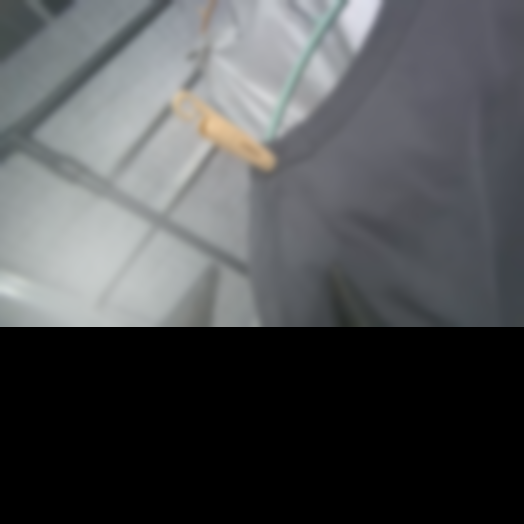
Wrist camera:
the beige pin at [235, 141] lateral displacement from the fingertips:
Left by 1.7 cm.
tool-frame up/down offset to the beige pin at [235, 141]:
Up by 5.6 cm.
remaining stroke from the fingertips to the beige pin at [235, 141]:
2.8 cm.
